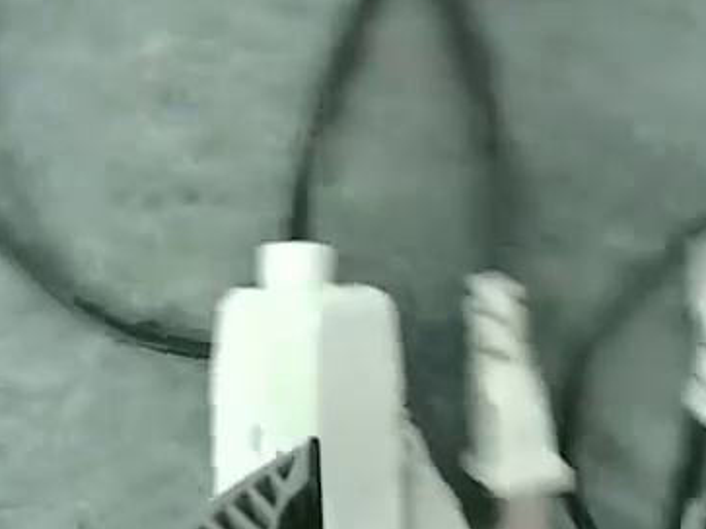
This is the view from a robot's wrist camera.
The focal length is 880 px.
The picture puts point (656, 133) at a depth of 163 millimetres.
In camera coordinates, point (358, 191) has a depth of 160 millimetres.
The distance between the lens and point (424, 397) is 162 millimetres.
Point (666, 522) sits 165 millimetres from the camera.
